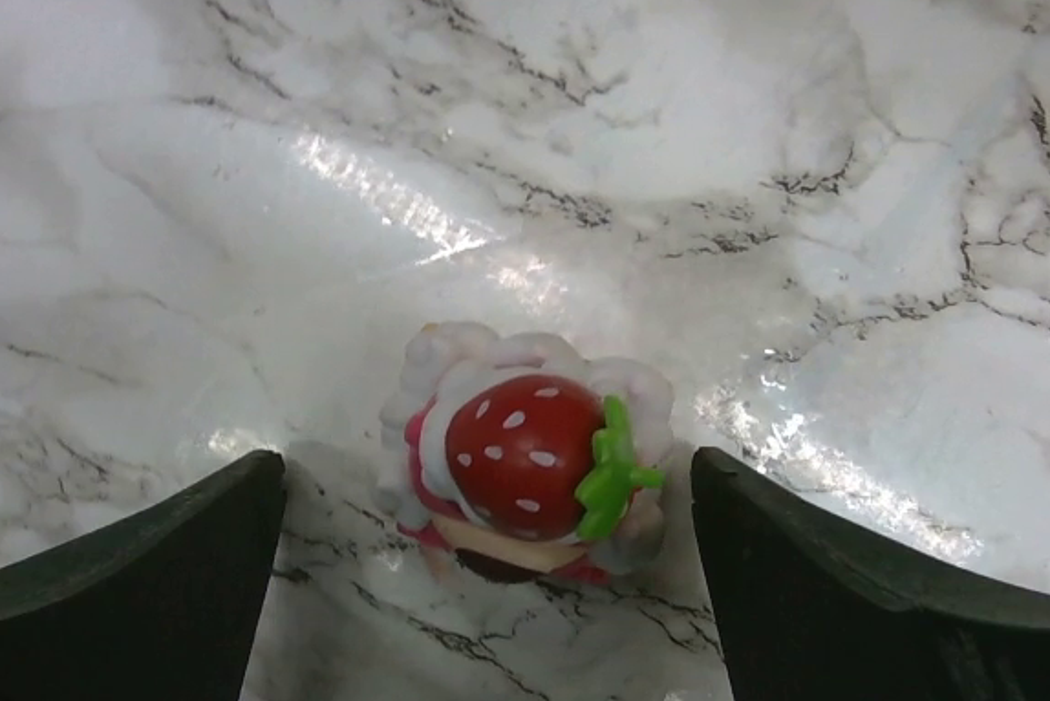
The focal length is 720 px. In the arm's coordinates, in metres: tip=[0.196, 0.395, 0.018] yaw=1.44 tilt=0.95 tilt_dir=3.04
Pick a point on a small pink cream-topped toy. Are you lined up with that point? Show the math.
Small pink cream-topped toy: at (527, 452)
Where the gripper would land, going straight down: (484, 470)
Gap right in the image ≈ 0.011 m
Gap up in the image ≈ 0.006 m
Image right, in the arm's axes = (cos(yaw), sin(yaw)) = (cos(1.44), sin(1.44)) = (0.130, 0.991)
Image up, in the arm's axes = (-sin(yaw), cos(yaw)) = (-0.991, 0.130)
Move = gap right × image right + gap up × image up = 0.011 × (0.130, 0.991) + 0.006 × (-0.991, 0.130) = (-0.005, 0.012) m
New position = tip + move = (0.196, 0.395) + (-0.005, 0.012) = (0.191, 0.407) m
Distance to move = √((-0.005)² + 0.012²) = 0.013 m
Lined up (within 0.02 m)? 0.013 < 0.02, so yes
